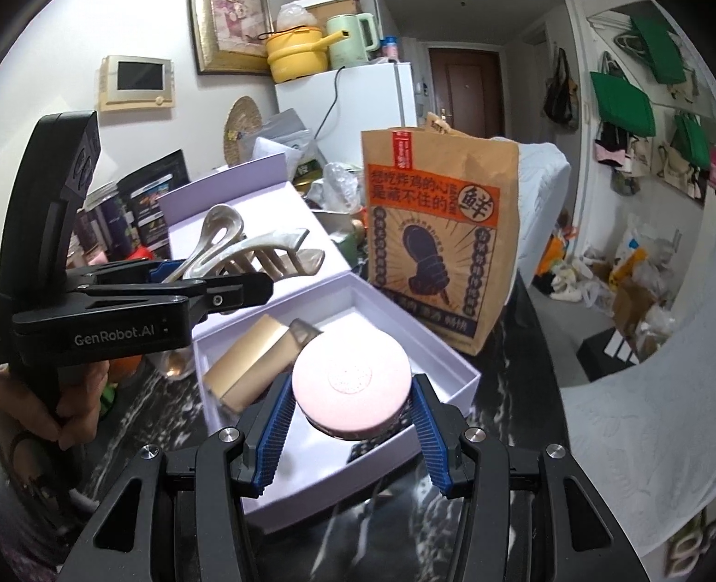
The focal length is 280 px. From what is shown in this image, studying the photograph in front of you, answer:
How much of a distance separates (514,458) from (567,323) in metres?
1.637

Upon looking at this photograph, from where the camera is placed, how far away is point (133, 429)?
0.249 m

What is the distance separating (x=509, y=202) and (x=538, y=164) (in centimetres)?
38.2

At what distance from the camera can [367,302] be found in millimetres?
358

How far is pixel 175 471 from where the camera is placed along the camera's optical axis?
0.189ft

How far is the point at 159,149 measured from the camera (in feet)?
1.724

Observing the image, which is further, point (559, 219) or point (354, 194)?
point (559, 219)

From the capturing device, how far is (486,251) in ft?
0.783

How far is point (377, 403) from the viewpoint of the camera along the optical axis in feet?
0.331

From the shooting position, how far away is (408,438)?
0.193 m

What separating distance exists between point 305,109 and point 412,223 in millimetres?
894

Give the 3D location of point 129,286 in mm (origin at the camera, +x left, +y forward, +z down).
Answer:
(104, 99, -4)

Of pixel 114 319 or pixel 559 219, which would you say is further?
pixel 559 219

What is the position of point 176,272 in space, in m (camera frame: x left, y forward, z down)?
(0.115, 0.154, -0.013)

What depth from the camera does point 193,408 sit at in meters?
0.281

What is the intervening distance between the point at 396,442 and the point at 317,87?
1084 mm

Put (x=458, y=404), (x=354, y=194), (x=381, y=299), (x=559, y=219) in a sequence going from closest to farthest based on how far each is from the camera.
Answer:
(x=458, y=404) → (x=381, y=299) → (x=354, y=194) → (x=559, y=219)
